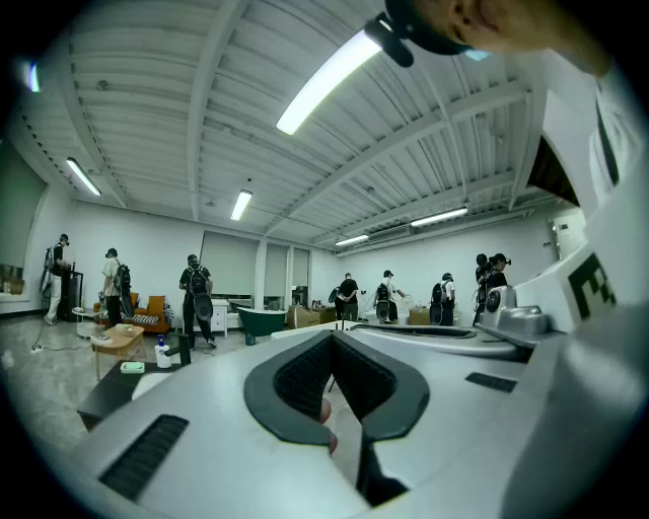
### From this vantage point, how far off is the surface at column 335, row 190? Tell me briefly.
2.58 m from the camera.

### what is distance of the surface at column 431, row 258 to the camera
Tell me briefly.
I'd say 3.57 m.

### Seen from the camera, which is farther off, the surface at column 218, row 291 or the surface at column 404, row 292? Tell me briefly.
That's the surface at column 404, row 292.

